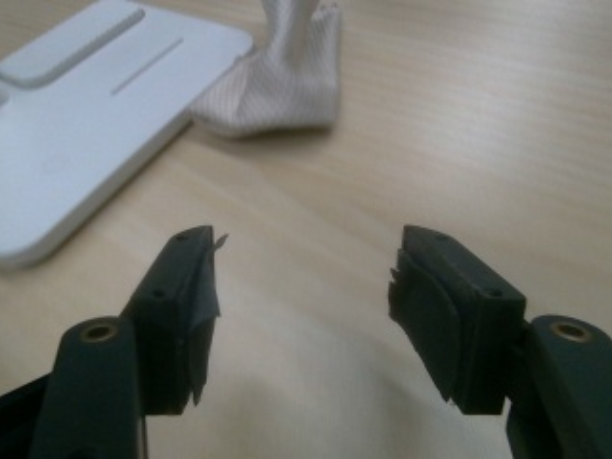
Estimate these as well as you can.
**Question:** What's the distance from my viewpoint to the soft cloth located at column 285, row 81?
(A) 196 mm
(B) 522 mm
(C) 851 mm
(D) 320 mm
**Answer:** A

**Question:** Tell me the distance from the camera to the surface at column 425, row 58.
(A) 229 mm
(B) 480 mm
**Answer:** A

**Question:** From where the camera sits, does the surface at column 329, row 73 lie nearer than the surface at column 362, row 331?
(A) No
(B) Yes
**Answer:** A

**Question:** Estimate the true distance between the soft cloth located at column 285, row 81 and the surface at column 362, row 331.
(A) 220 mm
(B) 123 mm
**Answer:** B

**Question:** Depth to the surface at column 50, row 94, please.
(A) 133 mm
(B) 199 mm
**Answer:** B

